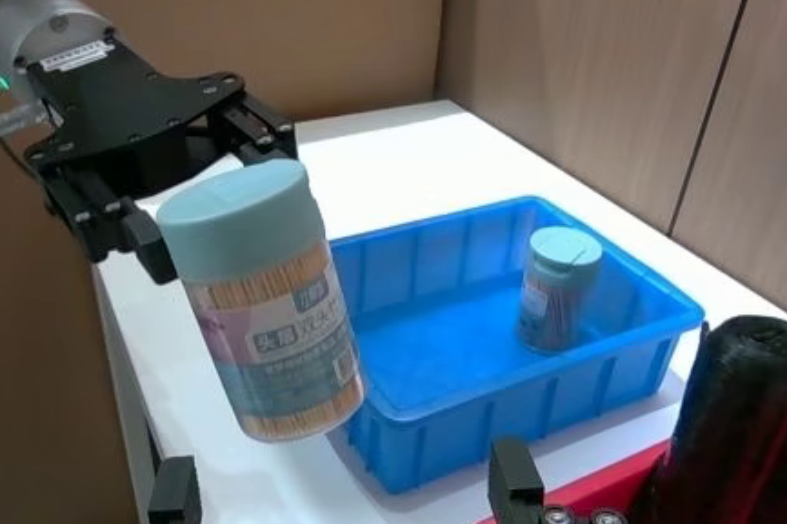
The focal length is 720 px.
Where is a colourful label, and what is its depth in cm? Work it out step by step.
Location: (284, 353)
Endpoints: (212, 358), (348, 323)
Size in pixels = √((348 - 212)² + (358 - 323)²) = 140 px
Physical size ≈ 4.4 cm
Depth = focal length × physical size / size in pixels = 720 × 4.4 / 140 = 22.6 cm
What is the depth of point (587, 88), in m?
0.73
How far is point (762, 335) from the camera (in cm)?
28.6
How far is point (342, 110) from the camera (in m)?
0.91
